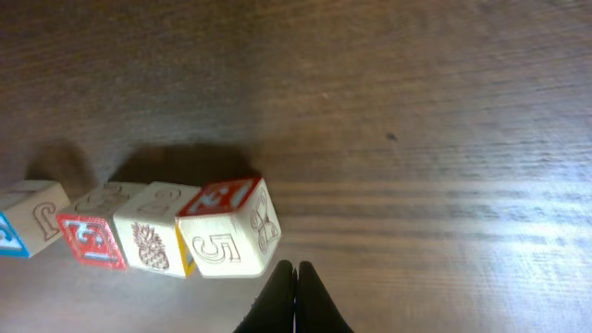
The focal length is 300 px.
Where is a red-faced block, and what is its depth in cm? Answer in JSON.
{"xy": [85, 220], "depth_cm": 13.0}
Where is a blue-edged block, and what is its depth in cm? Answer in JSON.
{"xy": [13, 249], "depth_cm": 15.5}
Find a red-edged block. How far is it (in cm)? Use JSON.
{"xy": [223, 197], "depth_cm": 12.3}
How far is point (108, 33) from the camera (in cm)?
12.2
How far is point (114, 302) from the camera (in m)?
0.212
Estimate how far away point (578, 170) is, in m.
0.101
